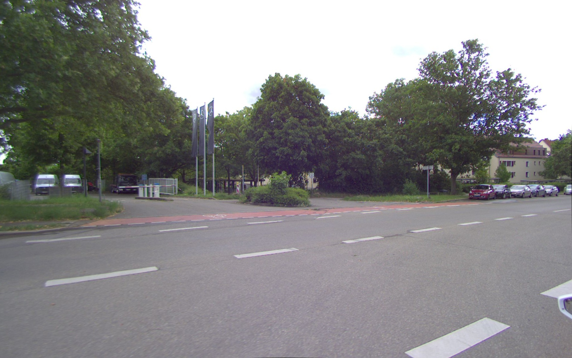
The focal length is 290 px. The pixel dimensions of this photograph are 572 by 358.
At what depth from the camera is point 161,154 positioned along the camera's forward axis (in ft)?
112

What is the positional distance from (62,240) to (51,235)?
0.59m

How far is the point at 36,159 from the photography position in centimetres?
2286

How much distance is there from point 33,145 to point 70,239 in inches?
909

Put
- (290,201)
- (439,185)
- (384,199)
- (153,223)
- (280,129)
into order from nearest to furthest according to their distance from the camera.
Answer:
(153,223) → (290,201) → (384,199) → (280,129) → (439,185)

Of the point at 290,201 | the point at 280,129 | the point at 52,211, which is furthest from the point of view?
the point at 280,129

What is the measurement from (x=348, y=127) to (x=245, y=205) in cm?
2088

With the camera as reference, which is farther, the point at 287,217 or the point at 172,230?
the point at 287,217

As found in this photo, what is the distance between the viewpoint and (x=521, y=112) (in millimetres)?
27976

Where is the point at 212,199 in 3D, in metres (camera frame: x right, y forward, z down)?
(-5.56, 21.61, 1.29)

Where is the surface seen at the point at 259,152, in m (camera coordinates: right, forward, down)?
(-2.81, 28.65, -2.67)

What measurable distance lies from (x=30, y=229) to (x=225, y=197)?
15.0 metres

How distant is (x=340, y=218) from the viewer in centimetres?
1194

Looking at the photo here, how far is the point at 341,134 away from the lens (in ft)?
102

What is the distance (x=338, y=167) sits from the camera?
30598mm

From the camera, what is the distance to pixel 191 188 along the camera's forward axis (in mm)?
30032

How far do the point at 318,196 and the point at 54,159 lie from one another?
22.2m

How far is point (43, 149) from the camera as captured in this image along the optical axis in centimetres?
2274

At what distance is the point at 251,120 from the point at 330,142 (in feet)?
31.2

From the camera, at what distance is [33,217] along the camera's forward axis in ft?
34.3

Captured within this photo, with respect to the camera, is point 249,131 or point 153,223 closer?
point 153,223

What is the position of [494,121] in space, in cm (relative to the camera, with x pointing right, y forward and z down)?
(2108, 3004, -585)

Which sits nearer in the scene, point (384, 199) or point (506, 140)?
point (384, 199)
